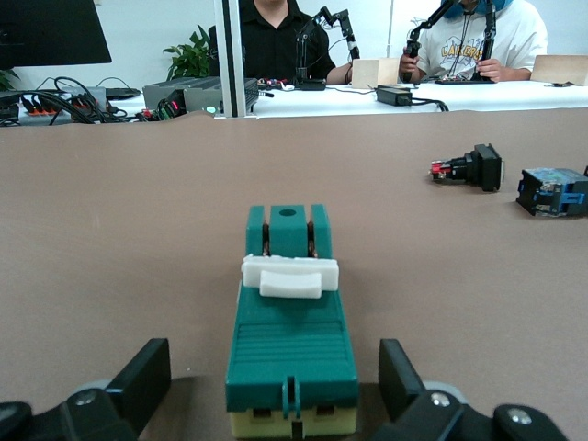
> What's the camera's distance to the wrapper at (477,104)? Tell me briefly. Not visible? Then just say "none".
none
> Next: the surface at (389,155) or the surface at (561,186), which is closer to the camera? Tell me briefly.
The nearer one is the surface at (561,186).
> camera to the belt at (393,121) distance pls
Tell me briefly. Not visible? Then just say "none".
none
> Give the 3D distance separating the surface at (39,288) and the switch at (290,335). Tell me briefly. Not visible? Then just say "none".
Best guess: 17.1 cm.
